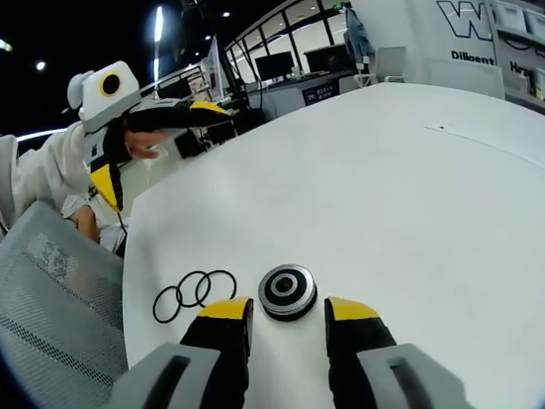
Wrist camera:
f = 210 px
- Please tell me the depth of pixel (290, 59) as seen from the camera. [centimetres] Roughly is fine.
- 233 centimetres
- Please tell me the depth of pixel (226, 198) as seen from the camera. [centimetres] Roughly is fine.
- 31 centimetres
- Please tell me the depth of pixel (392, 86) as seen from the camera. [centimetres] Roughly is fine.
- 69 centimetres
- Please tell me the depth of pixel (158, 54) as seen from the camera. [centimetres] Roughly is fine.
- 332 centimetres
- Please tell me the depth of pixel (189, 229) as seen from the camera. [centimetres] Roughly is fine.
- 27 centimetres
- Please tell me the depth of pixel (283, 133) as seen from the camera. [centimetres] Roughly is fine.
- 49 centimetres
